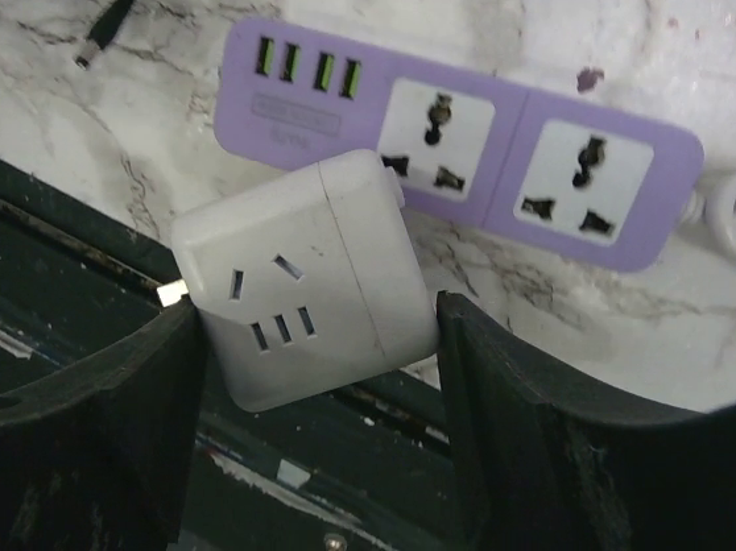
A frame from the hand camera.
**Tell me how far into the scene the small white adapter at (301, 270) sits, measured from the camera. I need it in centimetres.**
It's 13.2 centimetres away.

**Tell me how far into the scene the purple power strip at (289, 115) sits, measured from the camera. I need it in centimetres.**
It's 18.1 centimetres away.

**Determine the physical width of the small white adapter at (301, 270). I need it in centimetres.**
The small white adapter at (301, 270): about 5.7 centimetres.

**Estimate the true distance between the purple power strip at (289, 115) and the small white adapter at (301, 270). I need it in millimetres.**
Around 71 millimetres.

